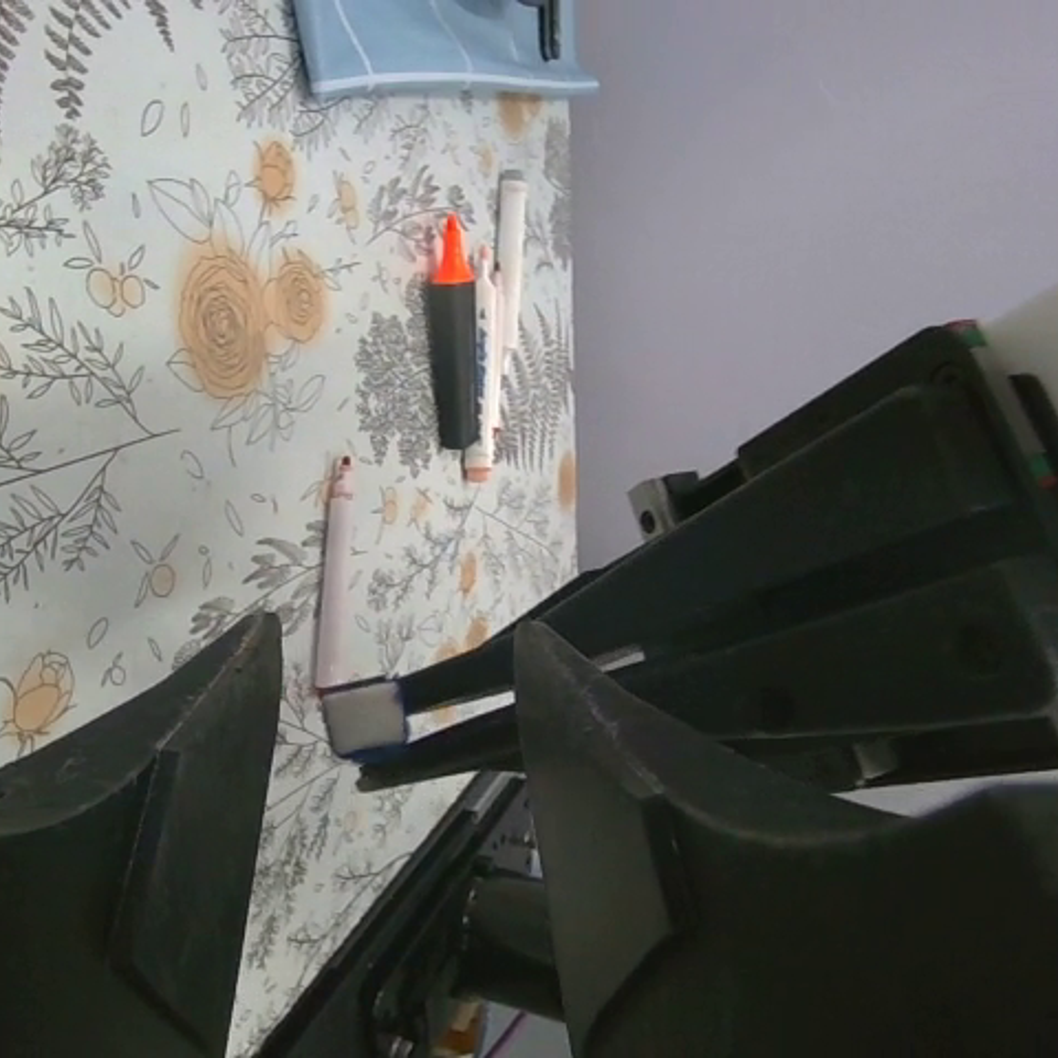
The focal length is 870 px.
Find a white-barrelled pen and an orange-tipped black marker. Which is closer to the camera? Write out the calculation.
White-barrelled pen: at (336, 585), depth ≈ 30.7 cm
Orange-tipped black marker: at (452, 285), depth ≈ 36.5 cm
Depths: 30.7 < 36.5
Closer: white-barrelled pen
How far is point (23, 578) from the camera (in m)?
0.193
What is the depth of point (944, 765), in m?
0.160
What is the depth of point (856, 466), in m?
0.138
